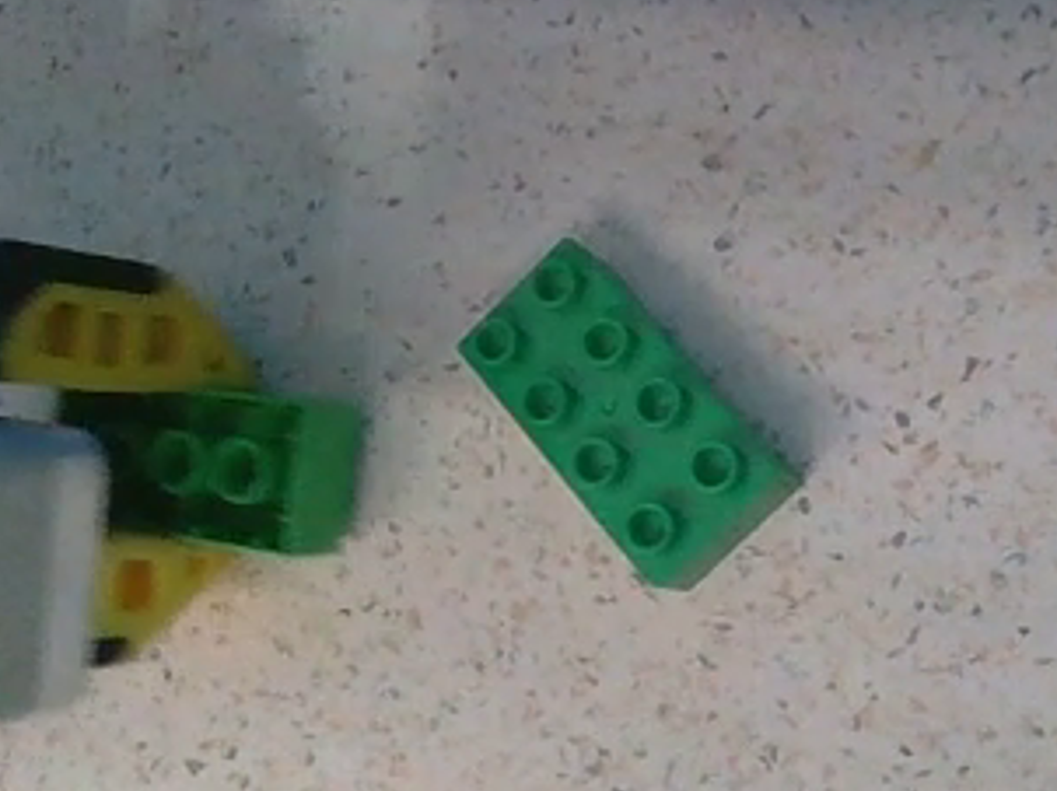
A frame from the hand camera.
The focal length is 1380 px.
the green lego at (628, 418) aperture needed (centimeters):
3.2
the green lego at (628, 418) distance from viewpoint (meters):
0.256
